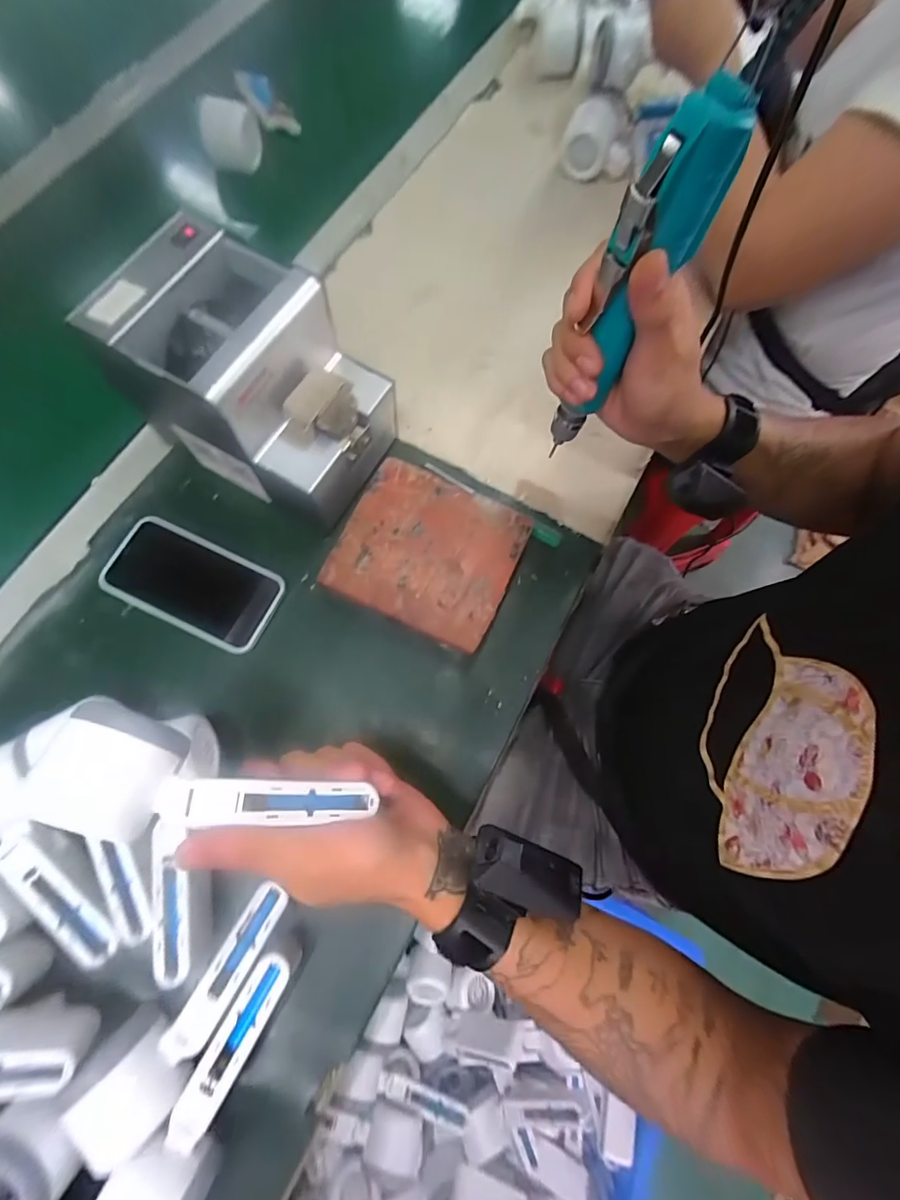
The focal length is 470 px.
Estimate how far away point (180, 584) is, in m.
0.401
